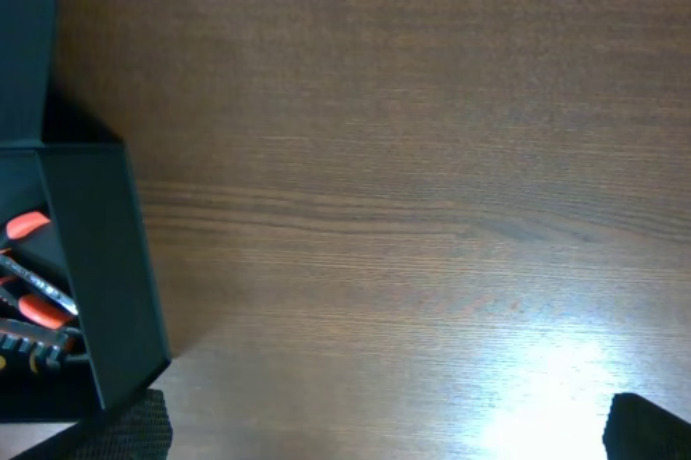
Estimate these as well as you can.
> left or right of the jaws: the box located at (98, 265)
left
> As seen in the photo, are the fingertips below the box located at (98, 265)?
yes
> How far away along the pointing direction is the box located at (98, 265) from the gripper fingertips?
19.4cm
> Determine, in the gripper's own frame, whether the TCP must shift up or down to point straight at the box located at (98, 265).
down
